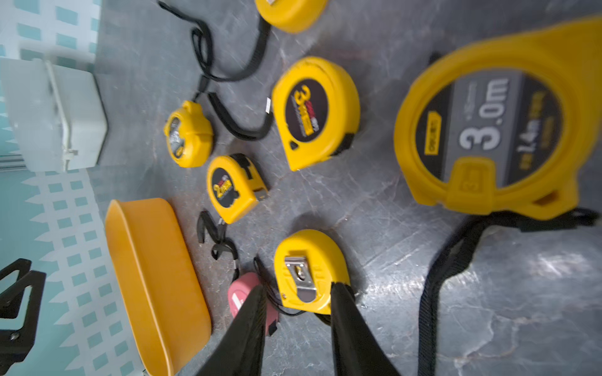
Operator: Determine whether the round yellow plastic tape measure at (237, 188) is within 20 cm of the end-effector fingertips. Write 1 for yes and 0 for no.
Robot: 1
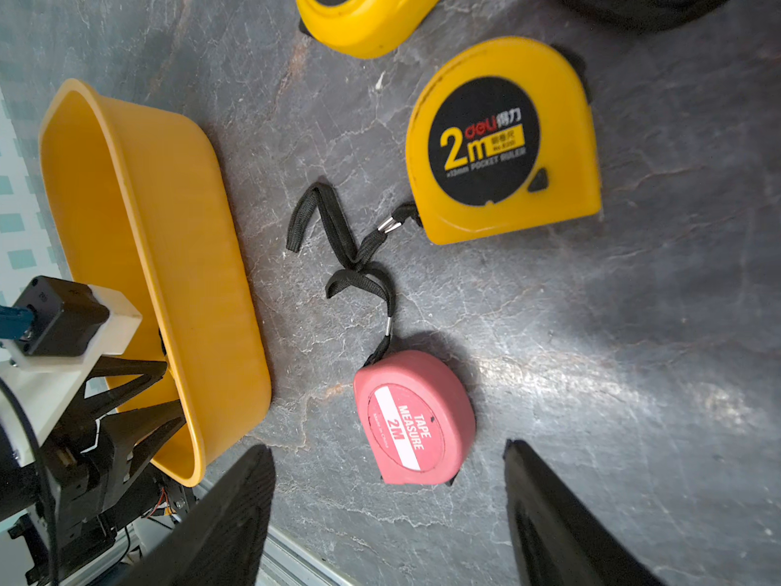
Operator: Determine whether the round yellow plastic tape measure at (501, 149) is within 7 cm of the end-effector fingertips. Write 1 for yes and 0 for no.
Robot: 0
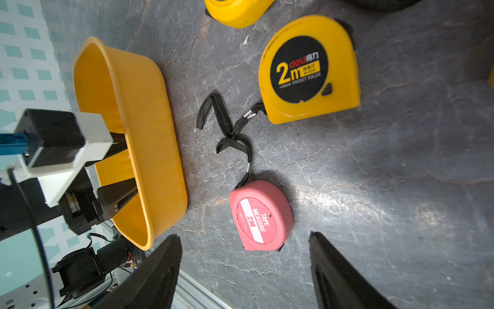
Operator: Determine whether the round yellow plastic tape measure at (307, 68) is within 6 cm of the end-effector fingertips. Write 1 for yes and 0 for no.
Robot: 0
